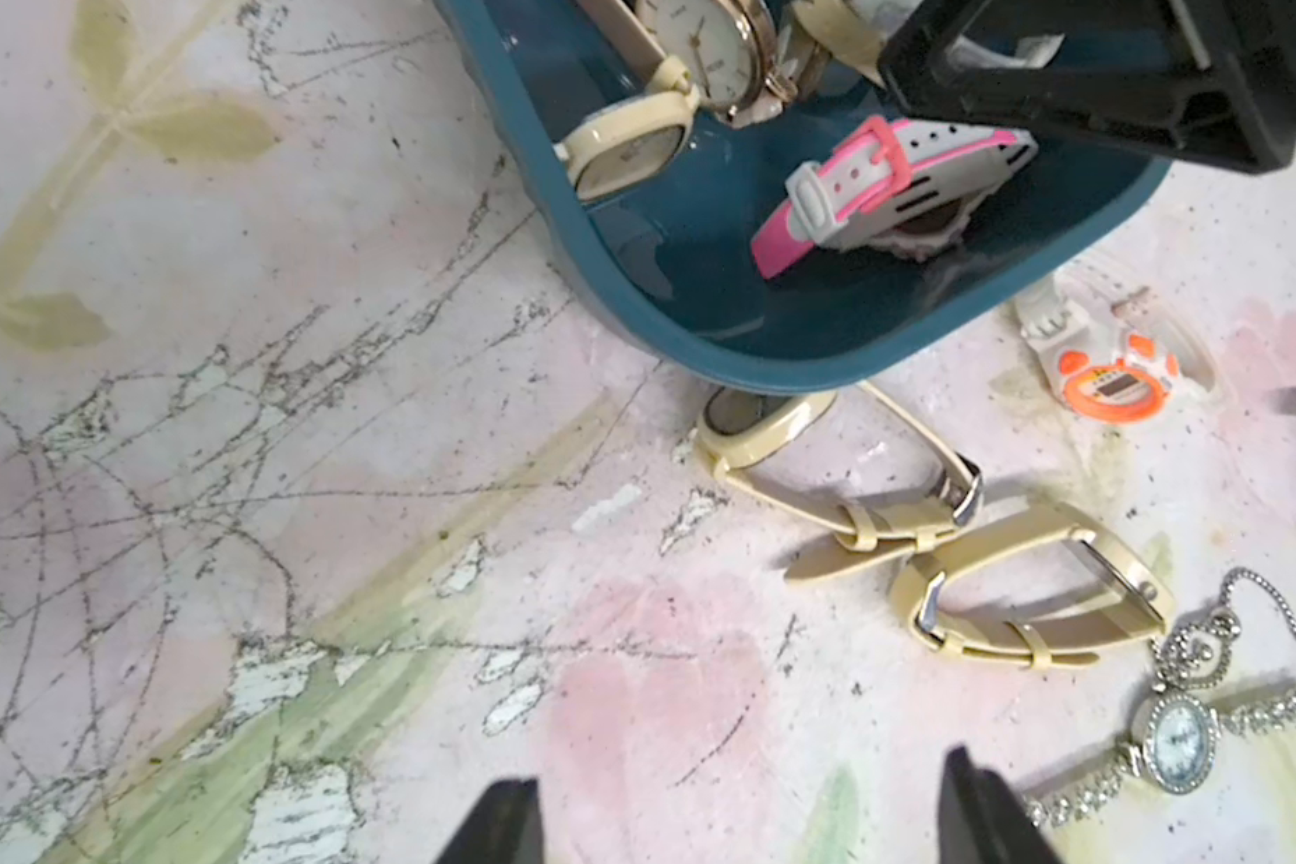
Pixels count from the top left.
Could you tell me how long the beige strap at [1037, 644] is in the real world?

roughly 2.3 inches

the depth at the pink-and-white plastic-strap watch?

roughly 8.9 inches

